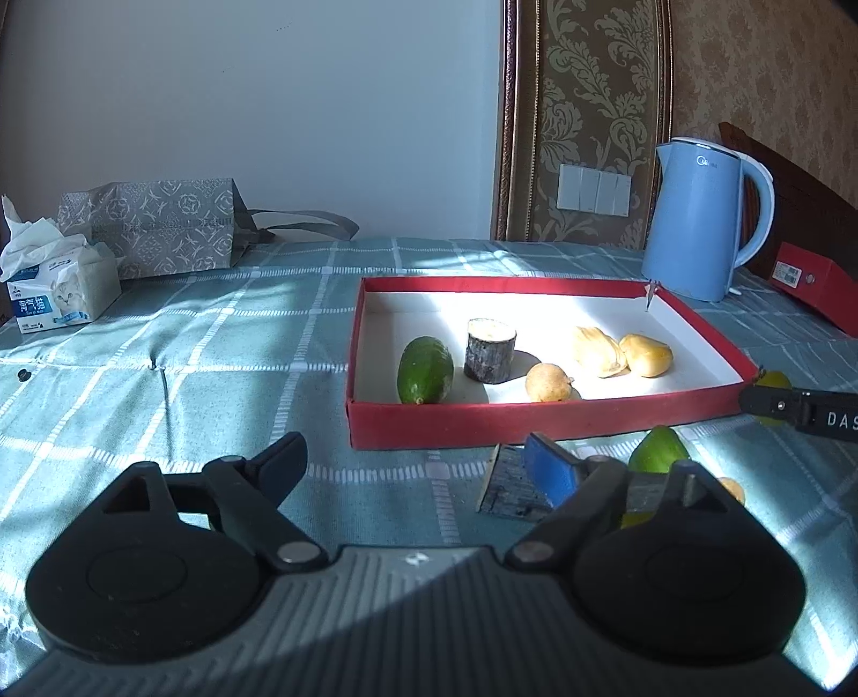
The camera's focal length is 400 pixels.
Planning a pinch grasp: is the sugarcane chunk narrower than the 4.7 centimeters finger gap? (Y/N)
Y.

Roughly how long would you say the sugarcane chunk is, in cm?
4.6 centimeters.

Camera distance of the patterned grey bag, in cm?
42.5 centimeters.

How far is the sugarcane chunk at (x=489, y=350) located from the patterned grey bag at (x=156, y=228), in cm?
44.8 centimeters.

